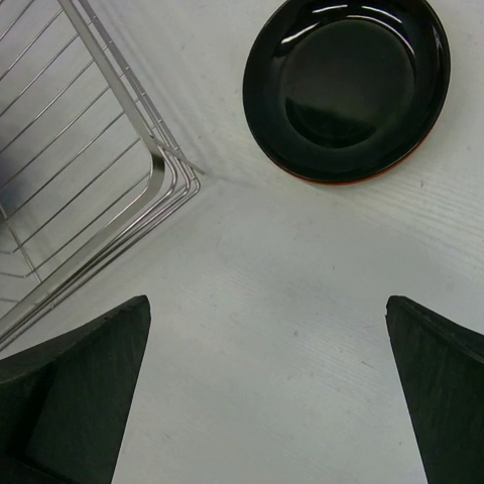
Does the black plate at pixel (348,78) fall inside the right half of the frame?
yes
If one arm comes in from the left edge of the photo and another from the right, which arm is farther from the rack at pixel (86,166), left or right?
right
If this picture were projected onto a screen, which side would the black plate at pixel (348,78) be on for the audience in front: right or left?
right
